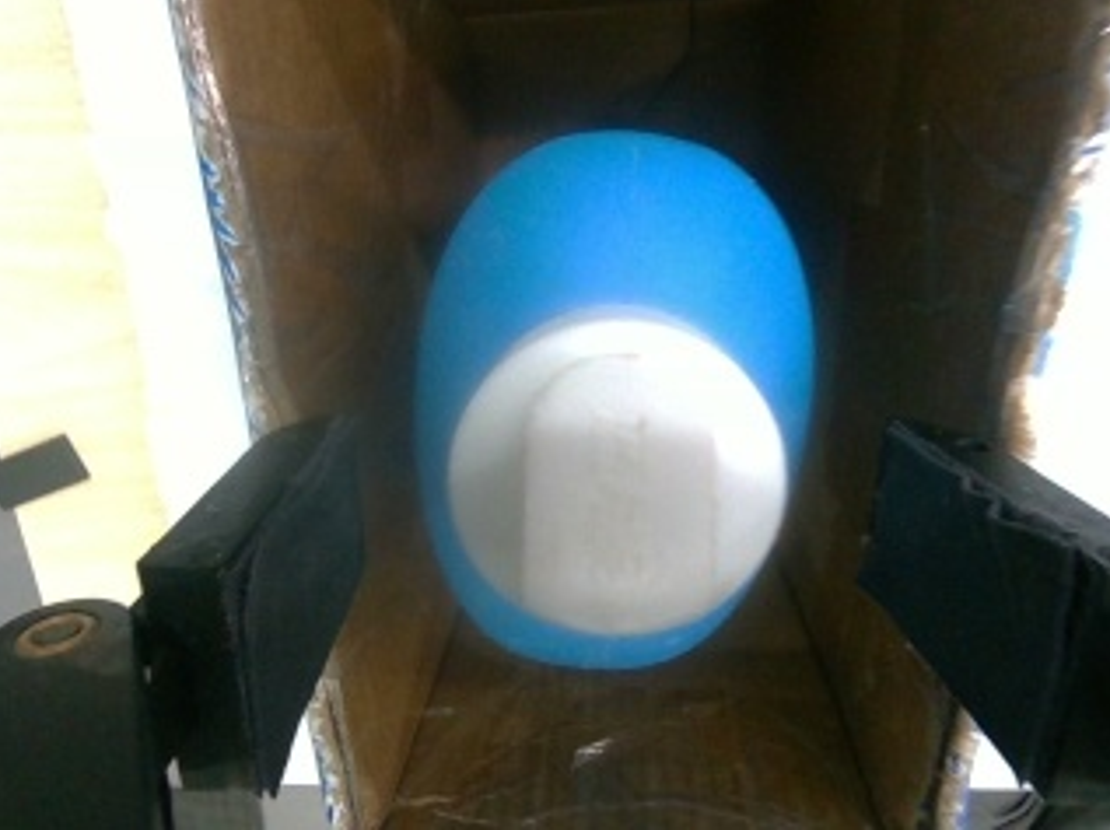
For the white cap near x=614, y=460 to get to the box near x=908, y=106, it must be dragged across the image to the right.
the box near x=908, y=106 is the destination; in depth from the camera, the white cap near x=614, y=460 goes farther
In this shot, the vertical image direction of the white cap near x=614, y=460 with respect to the box near x=908, y=106 is down.
